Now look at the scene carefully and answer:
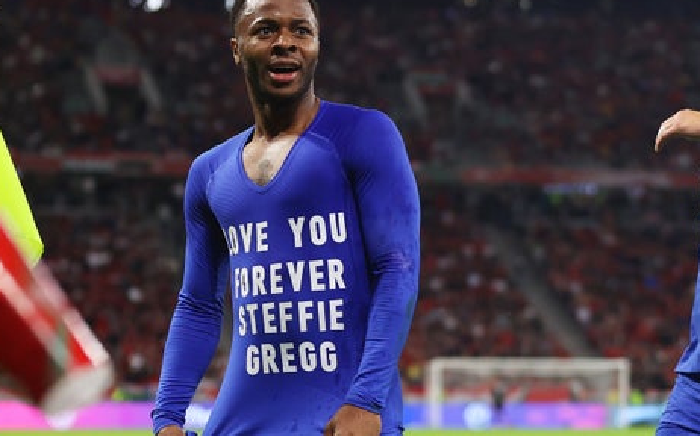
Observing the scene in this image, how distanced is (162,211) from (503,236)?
28.1ft

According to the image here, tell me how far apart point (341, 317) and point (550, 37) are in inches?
2842

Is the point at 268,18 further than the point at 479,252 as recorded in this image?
No

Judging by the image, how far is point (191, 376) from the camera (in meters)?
8.43

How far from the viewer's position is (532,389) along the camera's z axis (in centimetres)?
5867

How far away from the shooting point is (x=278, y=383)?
7.77 m

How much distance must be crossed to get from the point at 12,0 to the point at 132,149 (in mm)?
6575

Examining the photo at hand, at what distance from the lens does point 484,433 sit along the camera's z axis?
5025 cm

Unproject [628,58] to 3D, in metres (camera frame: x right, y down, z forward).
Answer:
(7.00, -4.02, 79.52)

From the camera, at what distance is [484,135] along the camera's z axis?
73.9 metres

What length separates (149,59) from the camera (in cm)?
7252

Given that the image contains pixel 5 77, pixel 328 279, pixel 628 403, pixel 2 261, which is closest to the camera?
pixel 2 261

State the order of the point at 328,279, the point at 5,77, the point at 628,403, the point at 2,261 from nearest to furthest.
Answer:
1. the point at 2,261
2. the point at 328,279
3. the point at 628,403
4. the point at 5,77

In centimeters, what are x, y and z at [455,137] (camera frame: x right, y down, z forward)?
(243, -187, 7297)

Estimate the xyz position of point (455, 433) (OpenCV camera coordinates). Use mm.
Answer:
(1656, 3396, 49728)

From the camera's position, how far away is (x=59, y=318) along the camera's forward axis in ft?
17.6

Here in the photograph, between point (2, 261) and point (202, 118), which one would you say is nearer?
point (2, 261)

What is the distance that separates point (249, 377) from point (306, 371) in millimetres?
202

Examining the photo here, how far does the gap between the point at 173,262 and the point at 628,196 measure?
1472 centimetres

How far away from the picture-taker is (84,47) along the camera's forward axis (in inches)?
2837

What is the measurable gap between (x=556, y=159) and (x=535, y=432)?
22250 mm

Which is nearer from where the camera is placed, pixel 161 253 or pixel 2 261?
pixel 2 261

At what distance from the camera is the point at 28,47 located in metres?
70.6
